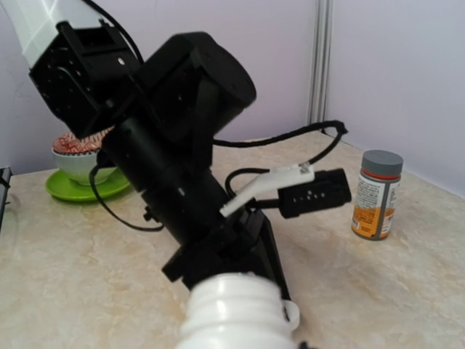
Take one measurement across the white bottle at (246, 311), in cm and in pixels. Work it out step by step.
Actual size ≈ 2.4 cm
Endpoints: (187, 311), (283, 311)
Size in the image = 283 - 187 = 96 px
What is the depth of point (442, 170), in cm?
64.8
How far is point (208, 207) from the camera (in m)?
0.272
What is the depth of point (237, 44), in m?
0.807
